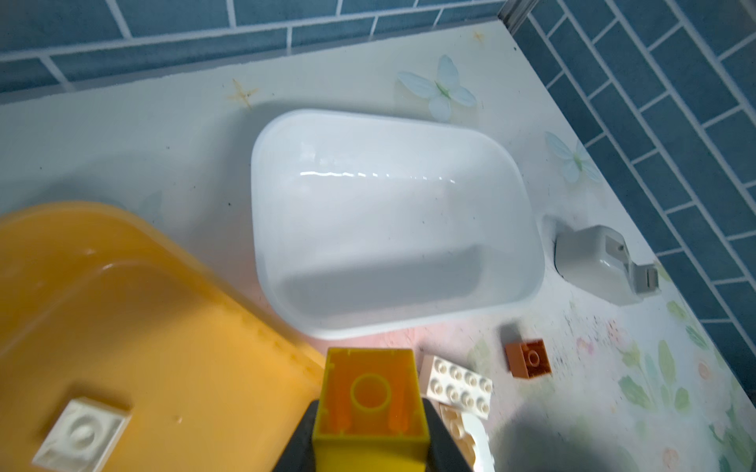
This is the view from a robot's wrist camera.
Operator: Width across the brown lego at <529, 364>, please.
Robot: 0.04 m
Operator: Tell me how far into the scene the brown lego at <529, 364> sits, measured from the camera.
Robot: 0.27 m
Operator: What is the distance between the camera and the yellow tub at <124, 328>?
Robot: 0.18 m
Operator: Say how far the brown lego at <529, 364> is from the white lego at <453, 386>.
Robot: 0.09 m
